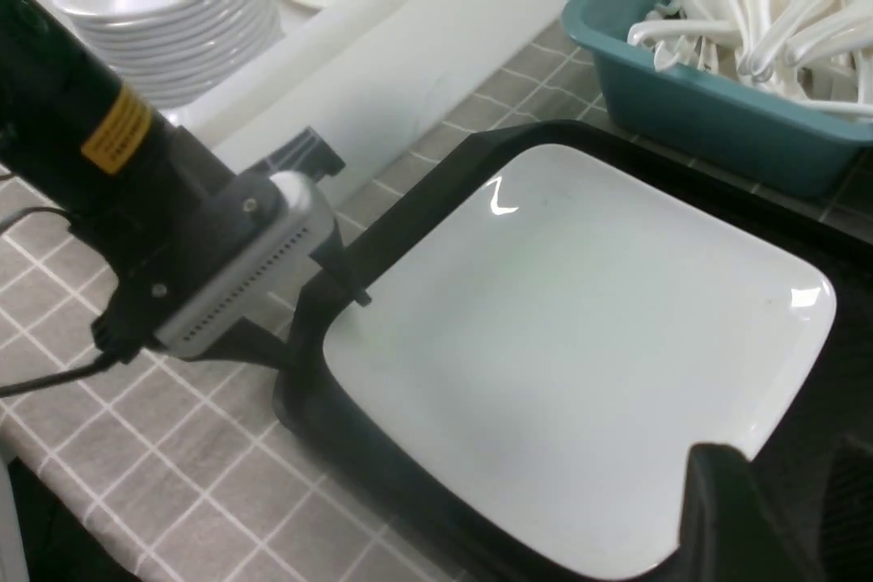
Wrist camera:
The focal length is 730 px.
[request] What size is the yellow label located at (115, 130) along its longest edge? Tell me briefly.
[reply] That's around 32 mm.
